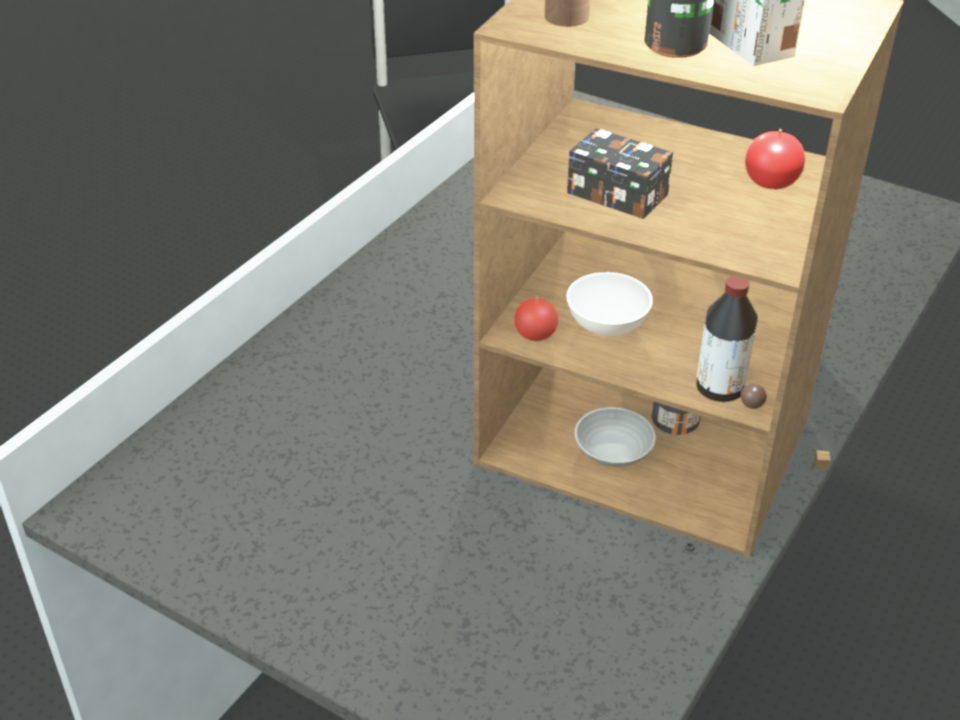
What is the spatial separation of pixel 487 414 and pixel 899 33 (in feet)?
12.341

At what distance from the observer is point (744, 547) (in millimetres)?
1801

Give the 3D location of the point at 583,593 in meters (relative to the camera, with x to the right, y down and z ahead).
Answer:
(0.144, 0.324, 1.746)

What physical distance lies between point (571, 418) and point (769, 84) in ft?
2.479

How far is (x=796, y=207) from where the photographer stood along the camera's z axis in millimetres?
1629

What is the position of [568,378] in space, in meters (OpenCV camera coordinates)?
(0.147, 0.031, 2.085)

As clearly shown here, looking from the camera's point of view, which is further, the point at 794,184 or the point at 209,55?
the point at 209,55

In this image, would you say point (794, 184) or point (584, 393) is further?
point (584, 393)

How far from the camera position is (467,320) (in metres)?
2.218

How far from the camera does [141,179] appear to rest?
4133mm

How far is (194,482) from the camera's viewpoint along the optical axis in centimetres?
190.9

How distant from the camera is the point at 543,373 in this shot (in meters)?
2.095

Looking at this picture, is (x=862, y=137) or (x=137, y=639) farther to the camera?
(x=137, y=639)

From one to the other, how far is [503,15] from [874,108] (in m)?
0.495

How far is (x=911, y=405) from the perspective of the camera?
10.800 feet

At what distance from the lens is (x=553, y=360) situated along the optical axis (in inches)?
69.11

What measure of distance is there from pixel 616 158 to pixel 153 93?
11.041 feet
